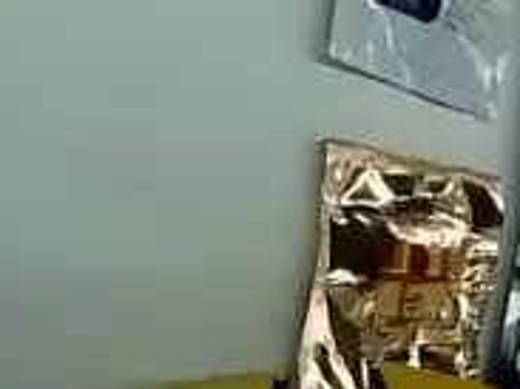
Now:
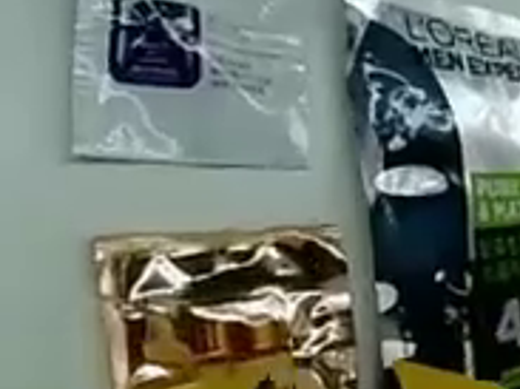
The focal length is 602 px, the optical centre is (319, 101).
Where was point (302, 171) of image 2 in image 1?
[488, 124]
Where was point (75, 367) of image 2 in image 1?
[282, 265]
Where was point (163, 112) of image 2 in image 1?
[403, 38]
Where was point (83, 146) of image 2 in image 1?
[336, 49]
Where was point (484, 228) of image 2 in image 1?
out of view
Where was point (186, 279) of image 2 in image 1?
[390, 196]
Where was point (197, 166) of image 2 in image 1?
[416, 95]
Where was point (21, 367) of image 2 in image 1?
[231, 253]
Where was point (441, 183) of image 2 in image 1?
out of view
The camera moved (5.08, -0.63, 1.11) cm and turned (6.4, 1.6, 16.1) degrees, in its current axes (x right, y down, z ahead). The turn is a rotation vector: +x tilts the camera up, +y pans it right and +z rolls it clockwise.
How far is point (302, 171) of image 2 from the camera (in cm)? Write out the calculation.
Same point in image 1: (488, 124)
Lens distortion: small
Corrected for the turn = (488, 124) rotated by (-6.4, -1.6, -16.1) degrees = (480, 145)
Disparity in x = 480 - 302 = 178 px
Pixels from centre = 480 - 319 = 161 px
Depth = (focal length * move right - pixels from centre * move ahead) / disparity = (602 * 5.08 - 161 * 1.11) / 178 = (3058.16 - 178.71) / 178 = 2879.45 / 178 = 16.2 cm
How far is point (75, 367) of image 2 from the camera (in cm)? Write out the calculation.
Same point in image 1: (282, 265)
Lens distortion: too large to triangulate
Estimated depth ~ 11.0 cm
